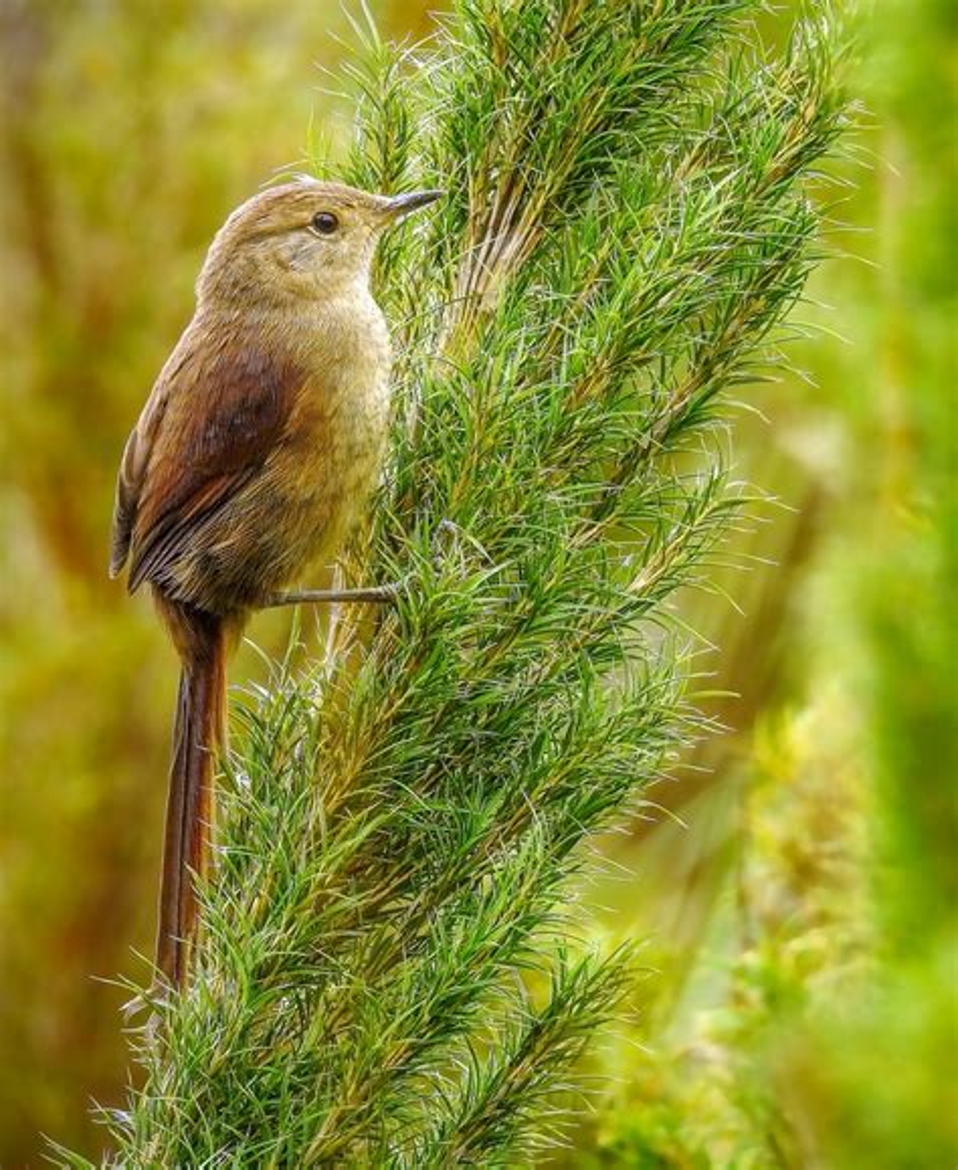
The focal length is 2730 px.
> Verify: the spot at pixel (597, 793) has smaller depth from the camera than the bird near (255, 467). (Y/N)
Y.
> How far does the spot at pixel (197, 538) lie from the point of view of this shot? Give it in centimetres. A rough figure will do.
Close to 52 centimetres.
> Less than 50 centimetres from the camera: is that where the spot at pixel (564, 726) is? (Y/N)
Y.
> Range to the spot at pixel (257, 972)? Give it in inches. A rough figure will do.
Its depth is about 15 inches.
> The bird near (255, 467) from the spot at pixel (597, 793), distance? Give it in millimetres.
161 millimetres or so.
